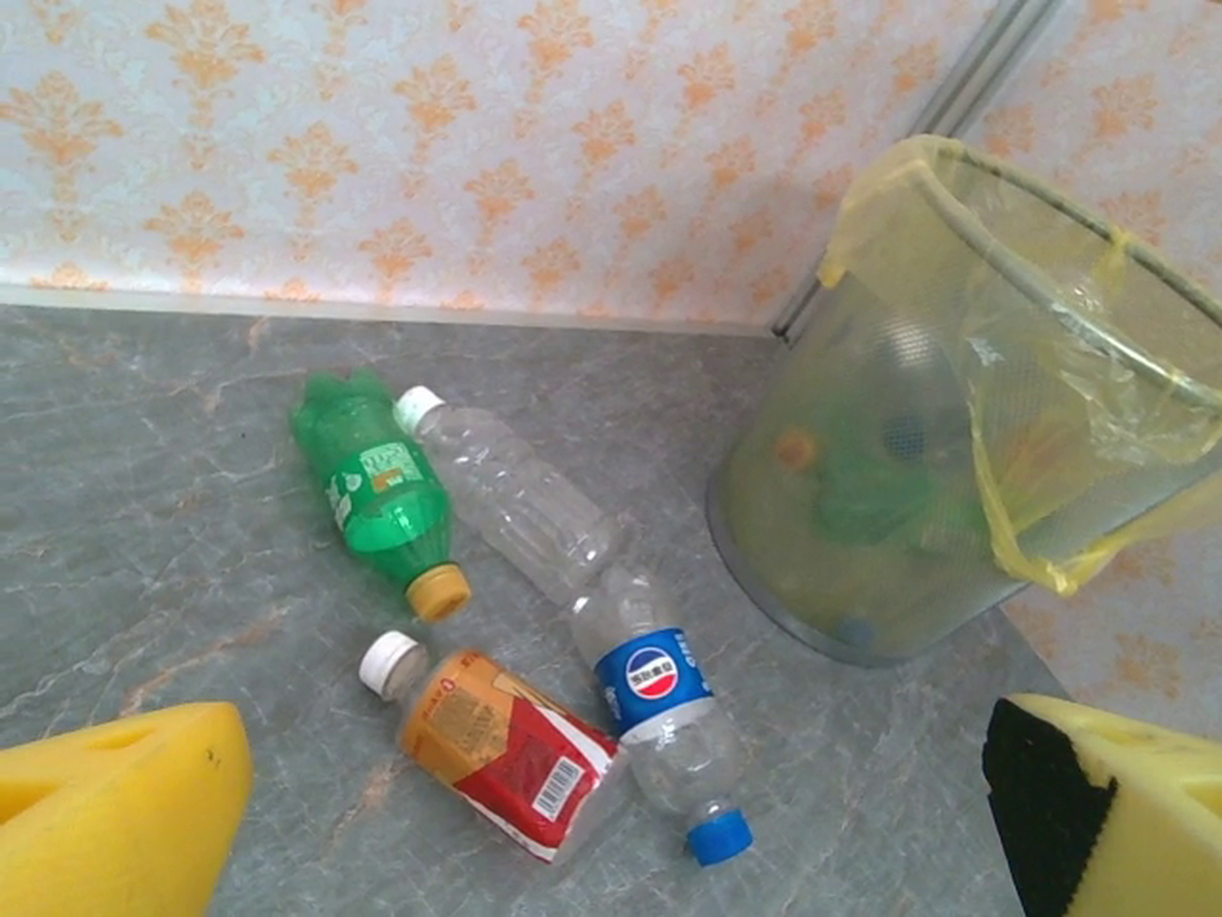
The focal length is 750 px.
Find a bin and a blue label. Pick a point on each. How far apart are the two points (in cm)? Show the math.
Bin: pixel (990, 411), depth ~ 37.9 cm
Blue label: pixel (652, 677), depth ~ 39.2 cm
Gap across the image ~ 22.0 cm
Depth gap = 39.2 - 37.9 = 1.3 cm
Distance = sqrt(gap across the image**2 + depth gap**2) = sqrt(22.0**2 + 1.3**2) = 22.0 cm
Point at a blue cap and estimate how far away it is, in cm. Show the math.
Pixel: (722, 835)
Edge pixels: (693, 853), (747, 825)
Apparent size = sqrt((747 - 693)**2 + (853 - 825)**2) = 61 px
True size ~ 3.0 cm
Depth = focal length * true size / apparent size = 750 * 3.0 / 61 = 36.9 cm
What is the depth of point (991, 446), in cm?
38.7
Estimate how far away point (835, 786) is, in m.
0.459
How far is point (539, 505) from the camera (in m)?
0.440
